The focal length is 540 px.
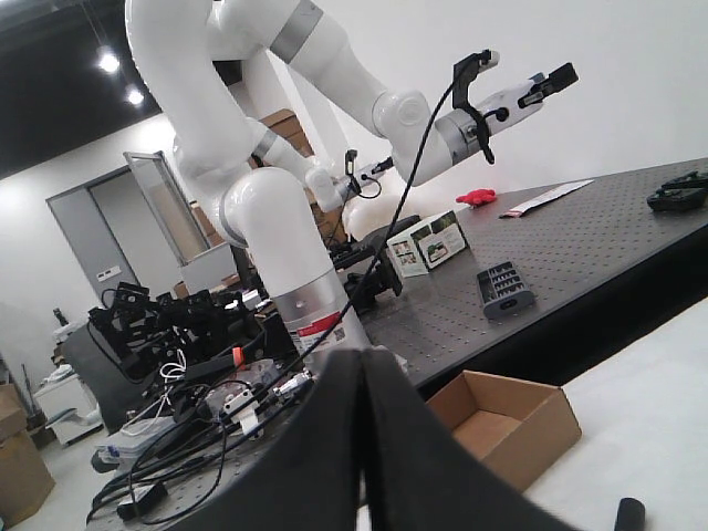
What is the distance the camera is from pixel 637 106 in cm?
107.7

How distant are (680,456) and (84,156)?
5.066m

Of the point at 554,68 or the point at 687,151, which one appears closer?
the point at 687,151

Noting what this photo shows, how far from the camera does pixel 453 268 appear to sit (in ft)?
3.443

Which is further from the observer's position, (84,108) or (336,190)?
(84,108)

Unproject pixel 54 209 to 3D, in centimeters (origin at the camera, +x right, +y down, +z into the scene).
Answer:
(-251.1, -27.4, 461.6)

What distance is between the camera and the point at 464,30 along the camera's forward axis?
1414 millimetres

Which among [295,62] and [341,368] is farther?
[295,62]

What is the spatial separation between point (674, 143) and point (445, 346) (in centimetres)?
68.1

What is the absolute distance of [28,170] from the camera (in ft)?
15.140

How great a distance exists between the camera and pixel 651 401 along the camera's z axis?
50.7cm

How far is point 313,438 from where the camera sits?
81mm

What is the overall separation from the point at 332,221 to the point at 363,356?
6.598ft

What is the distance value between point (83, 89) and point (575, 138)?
4.489 metres

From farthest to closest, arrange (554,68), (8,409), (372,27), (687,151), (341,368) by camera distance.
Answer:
(8,409), (372,27), (554,68), (687,151), (341,368)

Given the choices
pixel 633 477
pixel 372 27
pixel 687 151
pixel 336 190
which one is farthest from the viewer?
pixel 372 27

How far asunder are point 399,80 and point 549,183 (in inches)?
25.95

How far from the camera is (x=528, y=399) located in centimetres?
52.8

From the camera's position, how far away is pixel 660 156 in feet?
3.562

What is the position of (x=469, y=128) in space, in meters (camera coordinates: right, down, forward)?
(0.161, -0.159, 0.766)

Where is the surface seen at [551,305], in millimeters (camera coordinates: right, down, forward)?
(242, 78, 675)

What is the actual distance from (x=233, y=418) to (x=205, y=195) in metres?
0.285

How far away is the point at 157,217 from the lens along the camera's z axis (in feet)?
14.780
